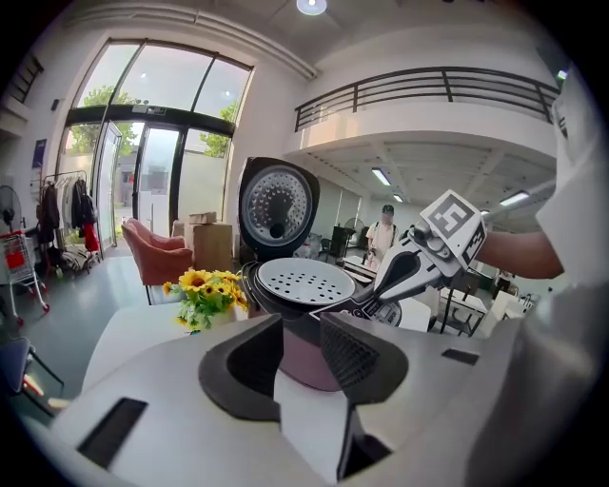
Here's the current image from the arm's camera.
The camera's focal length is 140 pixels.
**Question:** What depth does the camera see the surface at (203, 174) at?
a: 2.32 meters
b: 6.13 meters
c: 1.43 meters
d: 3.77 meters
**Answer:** a

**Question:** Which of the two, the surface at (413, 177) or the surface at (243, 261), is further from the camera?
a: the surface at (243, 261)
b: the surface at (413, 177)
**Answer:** b

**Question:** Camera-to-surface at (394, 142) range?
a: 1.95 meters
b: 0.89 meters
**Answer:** a

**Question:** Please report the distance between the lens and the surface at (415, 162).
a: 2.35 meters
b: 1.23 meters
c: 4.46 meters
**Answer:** a

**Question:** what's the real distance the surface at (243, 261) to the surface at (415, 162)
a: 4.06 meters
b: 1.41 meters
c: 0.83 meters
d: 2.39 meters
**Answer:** a

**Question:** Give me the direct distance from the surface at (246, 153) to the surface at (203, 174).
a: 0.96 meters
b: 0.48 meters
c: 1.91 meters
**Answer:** a

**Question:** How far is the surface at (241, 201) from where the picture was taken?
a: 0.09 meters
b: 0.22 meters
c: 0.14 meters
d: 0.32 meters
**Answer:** d

